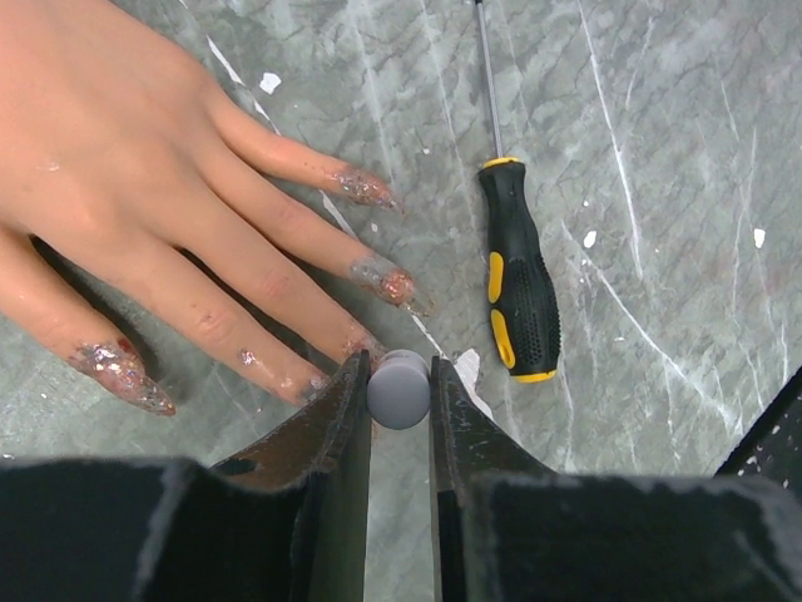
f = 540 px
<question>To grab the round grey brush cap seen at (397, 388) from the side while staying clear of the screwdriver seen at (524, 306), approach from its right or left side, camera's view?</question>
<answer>Left</answer>
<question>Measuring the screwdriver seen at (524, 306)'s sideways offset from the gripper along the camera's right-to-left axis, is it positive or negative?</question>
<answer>Negative</answer>
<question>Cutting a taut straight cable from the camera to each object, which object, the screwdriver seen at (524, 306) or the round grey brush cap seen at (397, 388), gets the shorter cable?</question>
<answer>The round grey brush cap</answer>
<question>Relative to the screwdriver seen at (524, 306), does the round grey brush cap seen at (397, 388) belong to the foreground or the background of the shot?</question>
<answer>The foreground</answer>
